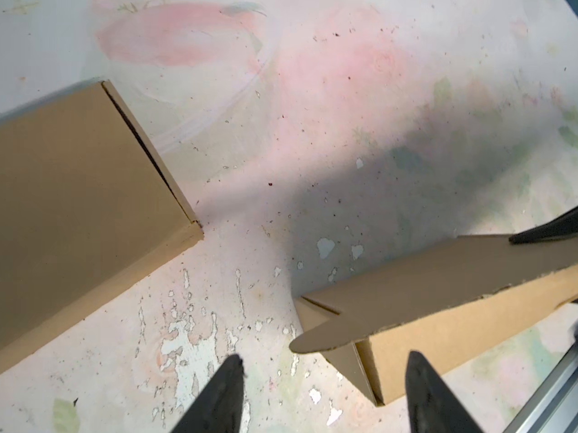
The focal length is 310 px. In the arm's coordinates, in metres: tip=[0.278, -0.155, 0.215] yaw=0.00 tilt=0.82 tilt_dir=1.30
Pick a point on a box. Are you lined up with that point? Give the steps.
Box: pixel (43, 210)
Where the gripper would land, going straight down: (256, 320)
Gap right in the image: about -0.165 m
Gap up in the image: about 0.078 m
Image right, in the arm's axes = (cos(yaw), sin(yaw)) = (cos(0.00), sin(0.00)) = (1.000, 0.000)
Image up, in the arm's axes = (-sin(yaw), cos(yaw)) = (0.000, 1.000)
Move = gap right * image right + gap up * image up = -0.165 * (1.000, 0.000) + 0.078 * (0.000, 1.000) = (-0.165, 0.078) m
Goal = tip + move = (0.278, -0.155) + (-0.165, 0.078) = (0.113, -0.077) m
Distance to move = sqrt((-0.165)^2 + 0.078^2) = 0.183 m
Lined up (within 0.02 m)? 0.183 >= 0.02, so no
